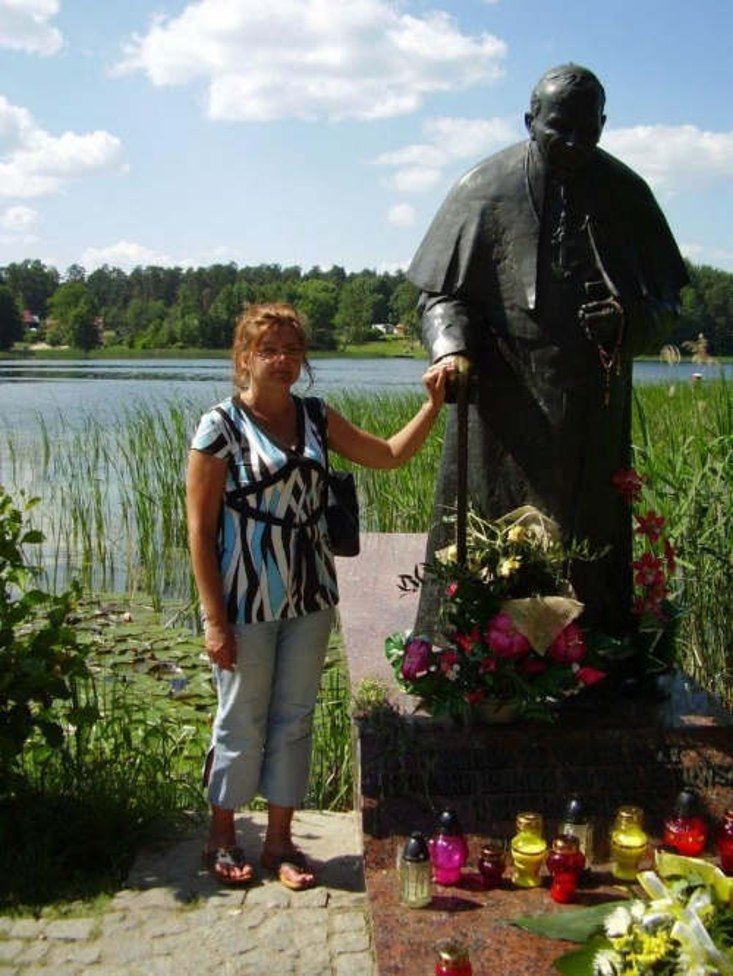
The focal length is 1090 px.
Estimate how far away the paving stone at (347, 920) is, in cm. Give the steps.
Edges: (332, 921), (366, 922)
Physical span: about 9.7 cm
Span in pixels = sqrt((366 - 332)^2 + (922 - 921)^2) = 34 px
Distance from the camera = focal length * physical span / span in pixels = 1090 * 9.7 / 34 = 311.0 cm
